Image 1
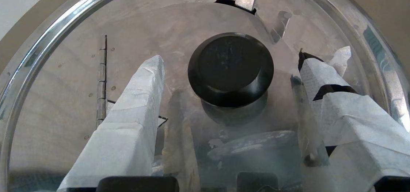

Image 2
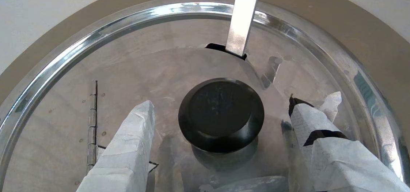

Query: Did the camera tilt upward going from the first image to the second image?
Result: yes
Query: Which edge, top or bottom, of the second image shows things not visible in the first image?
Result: top
